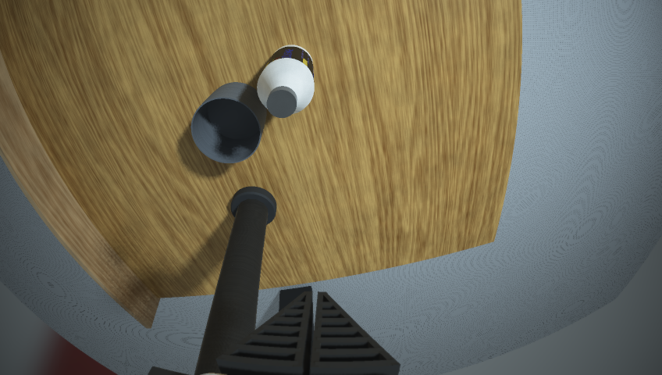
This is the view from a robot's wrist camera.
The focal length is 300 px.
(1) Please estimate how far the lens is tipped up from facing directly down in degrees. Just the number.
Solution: 37
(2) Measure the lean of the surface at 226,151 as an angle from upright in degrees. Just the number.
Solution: 1
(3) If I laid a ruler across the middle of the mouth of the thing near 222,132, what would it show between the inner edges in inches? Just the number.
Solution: 3.9
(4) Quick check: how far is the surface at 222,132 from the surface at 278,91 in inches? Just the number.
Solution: 9.3
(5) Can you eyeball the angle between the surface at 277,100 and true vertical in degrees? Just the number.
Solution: 90
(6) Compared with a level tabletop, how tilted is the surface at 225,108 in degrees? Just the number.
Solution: 0
